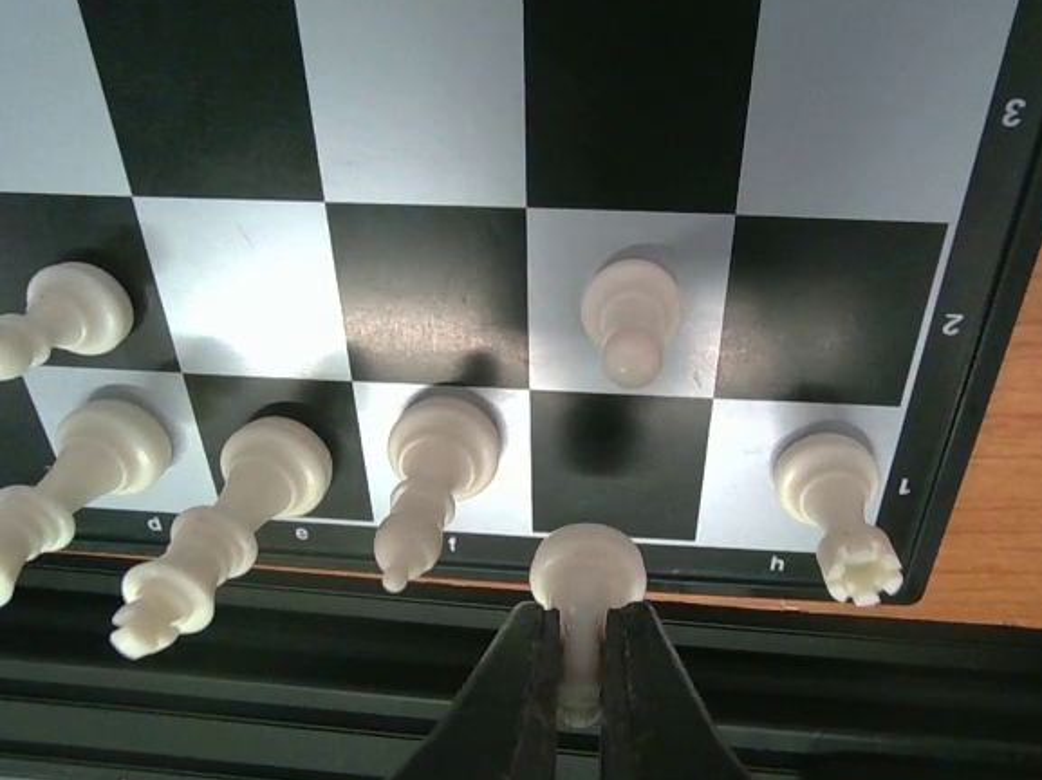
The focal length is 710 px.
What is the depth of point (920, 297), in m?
0.110
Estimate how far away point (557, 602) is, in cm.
10.4
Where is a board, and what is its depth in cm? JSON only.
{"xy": [416, 87], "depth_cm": 10.0}
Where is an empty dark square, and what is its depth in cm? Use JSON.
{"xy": [614, 452], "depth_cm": 12.8}
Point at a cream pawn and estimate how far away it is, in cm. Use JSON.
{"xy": [629, 322], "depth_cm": 10.1}
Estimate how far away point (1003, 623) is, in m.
0.162
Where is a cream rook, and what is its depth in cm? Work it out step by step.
Position in the image: (840, 511)
Opposite edges: (804, 435), (884, 595)
Size in pixels = √((884 − 804)² + (595 − 435)²) = 179 px
Real size ≈ 3.0 cm
Depth = focal length × real size ÷ size in pixels = 710 × 3.0 ÷ 179 = 11.9 cm
